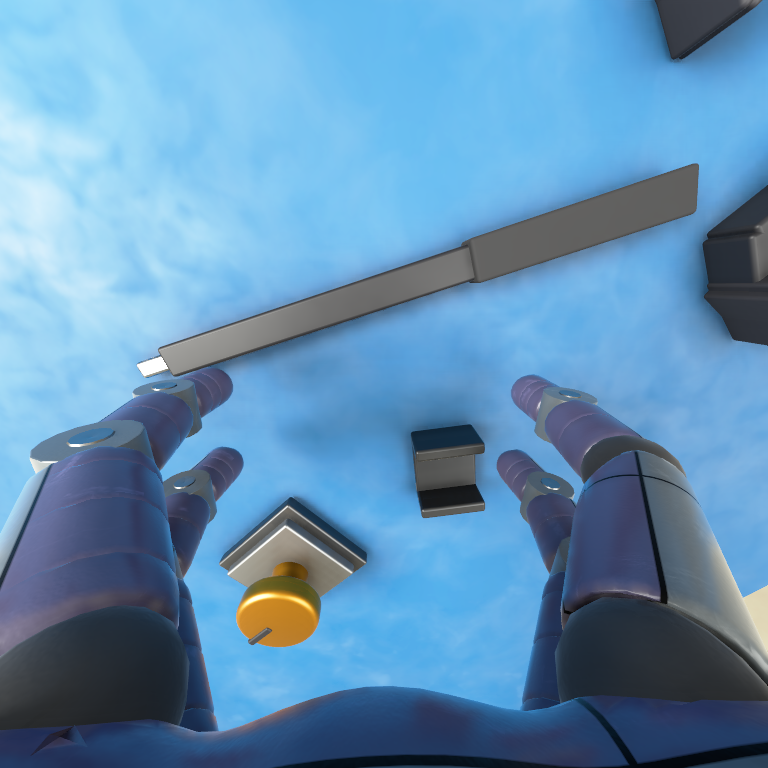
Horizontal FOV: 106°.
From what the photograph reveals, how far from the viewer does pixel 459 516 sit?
0.721 ft

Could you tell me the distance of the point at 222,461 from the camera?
14.2 centimetres

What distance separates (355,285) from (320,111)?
80mm

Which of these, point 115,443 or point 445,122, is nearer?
point 115,443

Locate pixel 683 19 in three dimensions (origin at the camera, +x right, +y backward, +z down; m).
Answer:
(0.128, -0.122, -0.155)

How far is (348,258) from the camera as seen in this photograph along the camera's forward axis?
0.156m

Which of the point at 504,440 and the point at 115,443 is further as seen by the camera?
the point at 504,440

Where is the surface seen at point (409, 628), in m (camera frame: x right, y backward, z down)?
(0.023, -0.262, 0.224)

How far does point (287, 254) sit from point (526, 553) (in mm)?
282

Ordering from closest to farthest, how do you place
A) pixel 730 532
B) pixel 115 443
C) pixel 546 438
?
1. pixel 115 443
2. pixel 546 438
3. pixel 730 532

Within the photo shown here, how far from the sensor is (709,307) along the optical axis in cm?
17.3

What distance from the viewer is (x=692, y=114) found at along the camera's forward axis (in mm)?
141

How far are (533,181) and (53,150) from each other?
0.771 ft

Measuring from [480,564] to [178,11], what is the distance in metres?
0.371

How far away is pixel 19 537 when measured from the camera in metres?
0.045

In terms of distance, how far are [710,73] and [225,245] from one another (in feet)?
0.824

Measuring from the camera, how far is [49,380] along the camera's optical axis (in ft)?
0.567

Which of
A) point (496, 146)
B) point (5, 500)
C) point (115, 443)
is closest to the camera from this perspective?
point (115, 443)

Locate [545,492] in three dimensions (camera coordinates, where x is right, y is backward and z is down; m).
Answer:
(0.071, -0.126, 0.048)

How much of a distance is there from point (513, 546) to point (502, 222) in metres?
0.237

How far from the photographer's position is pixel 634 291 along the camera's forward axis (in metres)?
0.168

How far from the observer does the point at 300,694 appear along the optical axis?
11.39 inches

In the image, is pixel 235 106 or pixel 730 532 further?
pixel 730 532
